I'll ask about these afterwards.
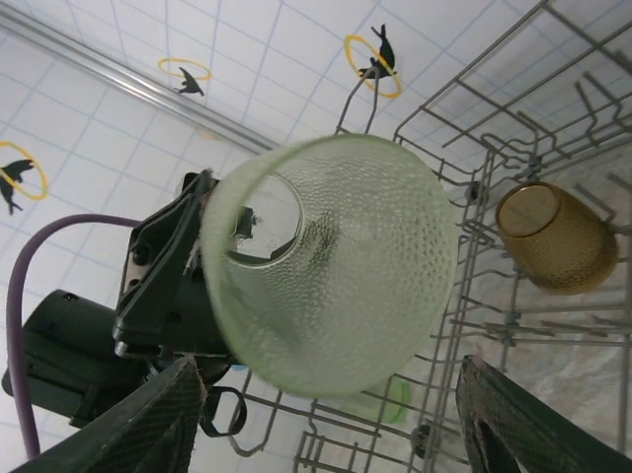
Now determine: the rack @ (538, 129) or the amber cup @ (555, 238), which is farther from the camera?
the rack
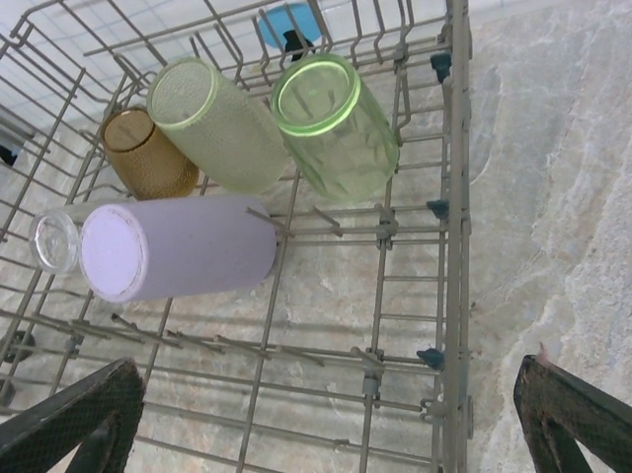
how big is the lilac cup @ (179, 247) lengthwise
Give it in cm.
14.2 cm
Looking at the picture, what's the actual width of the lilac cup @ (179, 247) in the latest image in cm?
6.6 cm
